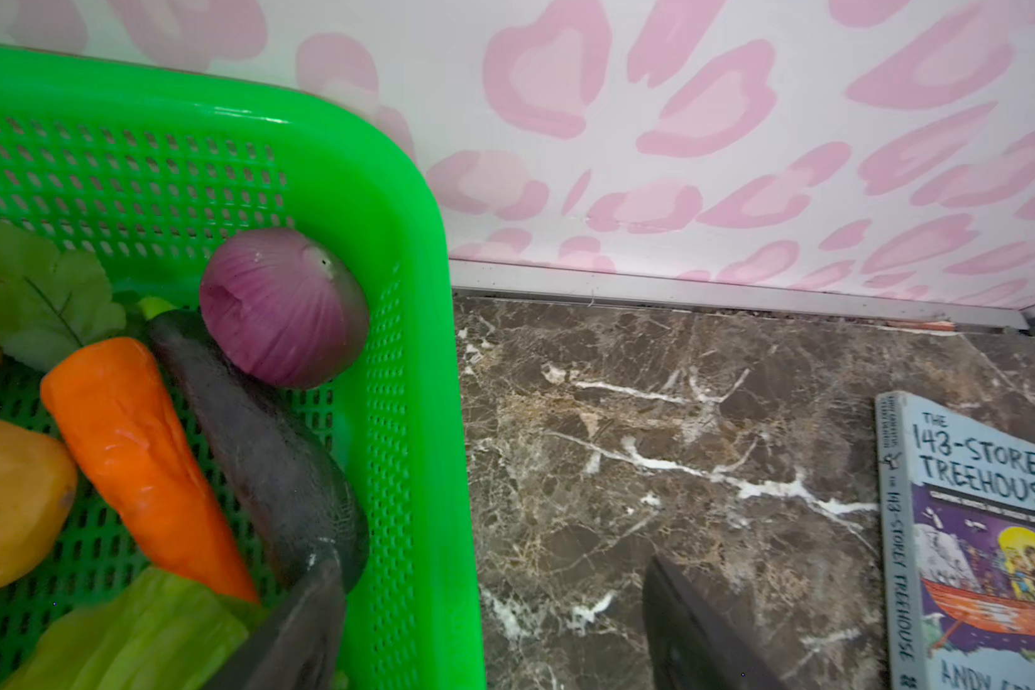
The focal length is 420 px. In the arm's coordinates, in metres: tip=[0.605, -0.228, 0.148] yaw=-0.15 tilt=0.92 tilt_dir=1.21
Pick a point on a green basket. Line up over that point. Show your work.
Green basket: at (131, 160)
Spot straight below the gripper: (450, 572)
Error right in the image ~ -0.141 m
Error up in the image ~ 0.153 m
Image right, in the arm's axes = (cos(yaw), sin(yaw)) = (cos(-0.15), sin(-0.15)) = (0.989, -0.149)
Image up, in the arm's axes = (-sin(yaw), cos(yaw)) = (0.149, 0.989)
Move = error right * image right + error up * image up = -0.141 * (0.989, -0.149) + 0.153 * (0.149, 0.989) = (-0.117, 0.172) m
Target = tip + move = (0.605, -0.228) + (-0.117, 0.172) = (0.488, -0.056) m
Distance to move = sqrt((-0.117)**2 + 0.172**2) = 0.208 m
Lined up to begin with (within 0.02 m)? 0.208 >= 0.02, so no
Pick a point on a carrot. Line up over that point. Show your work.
Carrot: at (105, 398)
Spot straight below the gripper: (450, 572)
Error right in the image ~ -0.134 m
Error up in the image ~ 0.060 m
Image right, in the arm's axes = (cos(yaw), sin(yaw)) = (cos(-0.15), sin(-0.15)) = (0.989, -0.149)
Image up, in the arm's axes = (-sin(yaw), cos(yaw)) = (0.149, 0.989)
Move = error right * image right + error up * image up = -0.134 * (0.989, -0.149) + 0.060 * (0.149, 0.989) = (-0.124, 0.079) m
Target = tip + move = (0.605, -0.228) + (-0.124, 0.079) = (0.481, -0.149) m
Distance to move = sqrt((-0.124)**2 + 0.079**2) = 0.147 m
Lined up to begin with (within 0.02 m)? 0.147 >= 0.02, so no
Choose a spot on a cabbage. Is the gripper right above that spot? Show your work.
Cabbage: at (135, 652)
Spot straight below the gripper: (450, 572)
Error right in the image ~ -0.086 m
Error up in the image ~ -0.018 m
Image right, in the arm's axes = (cos(yaw), sin(yaw)) = (cos(-0.15), sin(-0.15)) = (0.989, -0.149)
Image up, in the arm's axes = (-sin(yaw), cos(yaw)) = (0.149, 0.989)
Move = error right * image right + error up * image up = -0.086 * (0.989, -0.149) + (-0.018) * (0.149, 0.989) = (-0.088, -0.005) m
Target = tip + move = (0.605, -0.228) + (-0.088, -0.005) = (0.517, -0.233) m
Distance to move = sqrt((-0.088)**2 + (-0.005)**2) = 0.088 m
Lined up (within 0.02 m)? 0.088 >= 0.02, so no
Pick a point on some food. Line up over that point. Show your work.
Food: at (281, 296)
Spot straight below the gripper: (450, 572)
Error right in the image ~ -0.071 m
Error up in the image ~ 0.099 m
Image right, in the arm's axes = (cos(yaw), sin(yaw)) = (cos(-0.15), sin(-0.15)) = (0.989, -0.149)
Image up, in the arm's axes = (-sin(yaw), cos(yaw)) = (0.149, 0.989)
Move = error right * image right + error up * image up = -0.071 * (0.989, -0.149) + 0.099 * (0.149, 0.989) = (-0.055, 0.108) m
Target = tip + move = (0.605, -0.228) + (-0.055, 0.108) = (0.550, -0.120) m
Distance to move = sqrt((-0.055)**2 + 0.108**2) = 0.121 m
Lined up to begin with (within 0.02 m)? 0.121 >= 0.02, so no
